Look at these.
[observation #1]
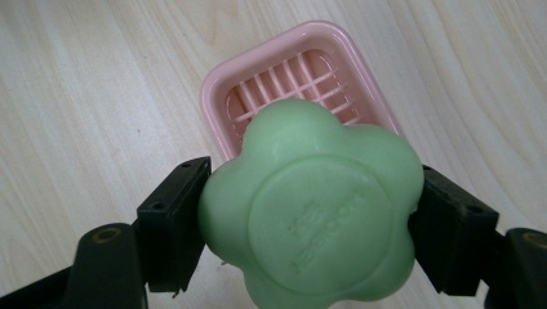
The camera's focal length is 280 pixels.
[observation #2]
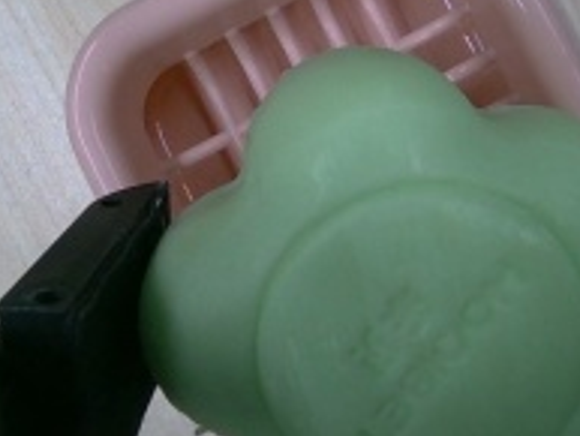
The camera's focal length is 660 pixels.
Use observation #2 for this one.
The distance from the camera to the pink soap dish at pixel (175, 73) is 13 centimetres.
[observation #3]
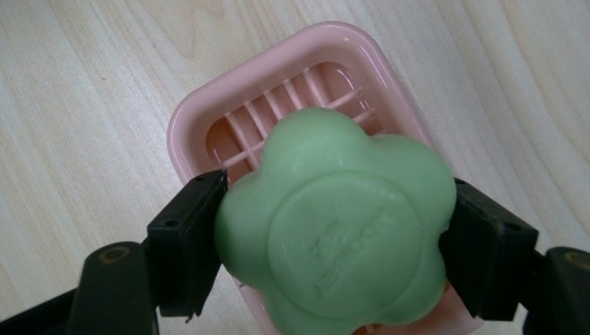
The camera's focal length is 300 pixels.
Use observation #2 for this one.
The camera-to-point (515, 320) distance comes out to 7 centimetres.
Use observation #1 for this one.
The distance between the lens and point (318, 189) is 7 centimetres.
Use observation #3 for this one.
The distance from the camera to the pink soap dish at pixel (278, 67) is 11 centimetres.
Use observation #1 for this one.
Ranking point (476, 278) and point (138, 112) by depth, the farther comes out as point (138, 112).
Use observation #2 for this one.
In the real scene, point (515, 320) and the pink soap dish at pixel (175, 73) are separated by 8 centimetres, point to point.
